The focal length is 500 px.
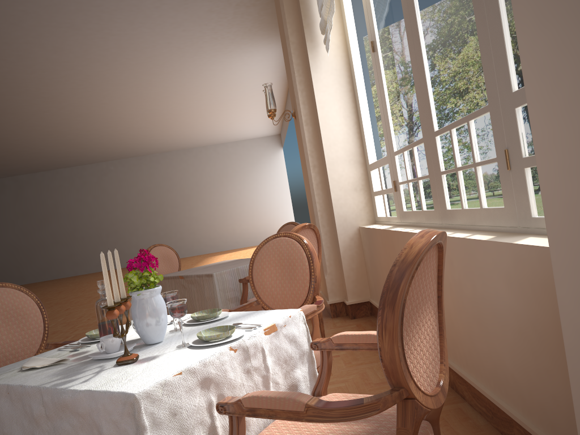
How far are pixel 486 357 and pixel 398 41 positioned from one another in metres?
1.90

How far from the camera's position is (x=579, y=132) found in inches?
27.0

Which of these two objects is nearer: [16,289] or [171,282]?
[16,289]

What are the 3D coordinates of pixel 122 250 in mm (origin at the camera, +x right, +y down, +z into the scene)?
(-6260, 1007, 18721)

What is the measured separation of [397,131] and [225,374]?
2.37m

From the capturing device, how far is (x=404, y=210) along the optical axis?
3.47m

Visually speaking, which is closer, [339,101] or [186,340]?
[186,340]

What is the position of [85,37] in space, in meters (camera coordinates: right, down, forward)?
(-2.95, -2.69, 7.25)

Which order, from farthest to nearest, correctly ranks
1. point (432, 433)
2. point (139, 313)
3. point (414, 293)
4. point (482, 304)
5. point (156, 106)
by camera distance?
point (156, 106)
point (482, 304)
point (139, 313)
point (432, 433)
point (414, 293)

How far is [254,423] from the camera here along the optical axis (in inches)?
57.3

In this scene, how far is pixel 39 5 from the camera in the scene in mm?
6101

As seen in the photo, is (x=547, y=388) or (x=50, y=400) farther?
(x=547, y=388)

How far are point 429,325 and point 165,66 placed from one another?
8839 mm

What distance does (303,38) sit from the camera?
4510 millimetres

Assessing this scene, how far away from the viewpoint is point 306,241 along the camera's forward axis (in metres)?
2.37

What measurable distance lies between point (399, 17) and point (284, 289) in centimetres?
173

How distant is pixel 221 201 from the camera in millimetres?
18868

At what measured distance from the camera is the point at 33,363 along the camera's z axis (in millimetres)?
1567

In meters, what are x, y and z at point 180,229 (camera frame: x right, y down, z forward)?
(-4.08, 0.23, 18.81)

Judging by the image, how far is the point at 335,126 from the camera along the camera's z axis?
440 centimetres

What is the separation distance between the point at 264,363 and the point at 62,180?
19074mm

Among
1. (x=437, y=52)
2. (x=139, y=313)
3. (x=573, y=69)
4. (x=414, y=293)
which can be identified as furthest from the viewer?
(x=437, y=52)

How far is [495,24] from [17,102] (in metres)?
10.1
